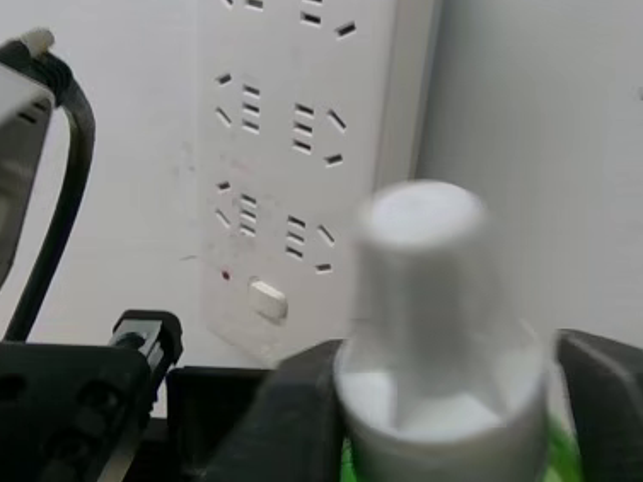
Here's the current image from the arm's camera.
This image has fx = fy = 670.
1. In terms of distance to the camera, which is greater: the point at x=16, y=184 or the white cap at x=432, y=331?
point at x=16, y=184
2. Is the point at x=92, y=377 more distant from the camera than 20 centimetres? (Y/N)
N
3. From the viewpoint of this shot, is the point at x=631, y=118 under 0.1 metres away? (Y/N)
N
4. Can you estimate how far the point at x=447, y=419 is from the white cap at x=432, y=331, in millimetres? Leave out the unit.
11
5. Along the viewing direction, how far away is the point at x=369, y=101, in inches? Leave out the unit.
8.1
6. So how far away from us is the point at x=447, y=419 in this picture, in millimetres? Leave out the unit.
76
